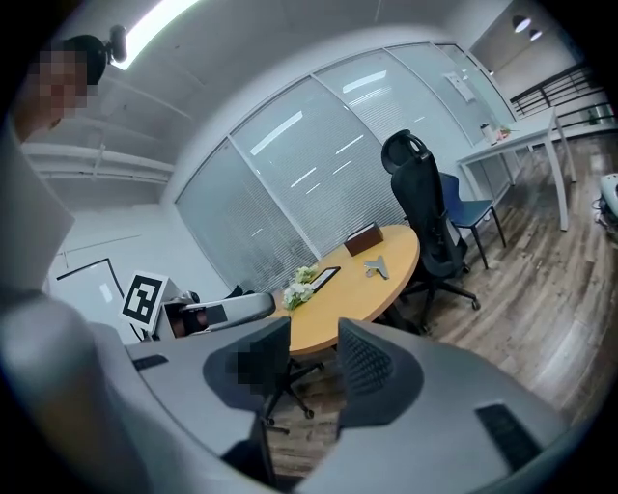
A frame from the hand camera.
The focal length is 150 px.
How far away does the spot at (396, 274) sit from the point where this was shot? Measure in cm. 41.6 centimeters.
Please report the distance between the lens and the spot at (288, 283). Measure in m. 1.483 meters.
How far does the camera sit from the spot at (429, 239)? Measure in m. 0.681 meters.
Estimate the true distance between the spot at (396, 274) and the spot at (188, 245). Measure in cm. 204.9 centimeters.
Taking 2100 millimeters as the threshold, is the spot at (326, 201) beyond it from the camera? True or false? False.
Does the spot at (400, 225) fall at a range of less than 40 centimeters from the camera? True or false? False.
